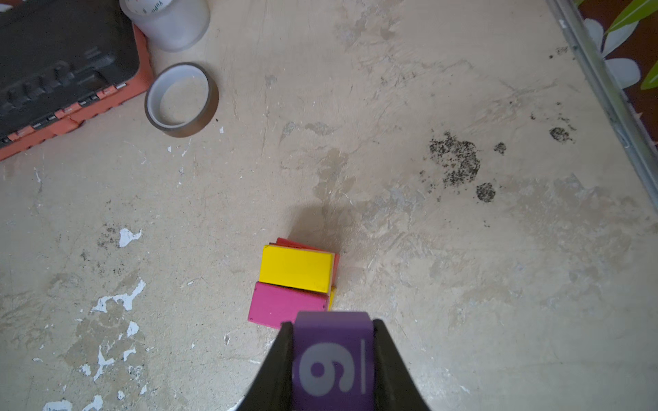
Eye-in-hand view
Depth of pixel (x=569, y=38) from the viewer? (in cm) roughly 25.8 centimetres
The tower located at (x=295, y=274) is how far from the camera? (in cm) roughly 18.5 centimetres
Camera-wise, pixel (x=482, y=38) or the purple cube located at (x=331, y=370), which is closer? the purple cube located at (x=331, y=370)
What's the z-distance of pixel (x=290, y=225) from the camera? (in cm) roughly 25.5 centimetres
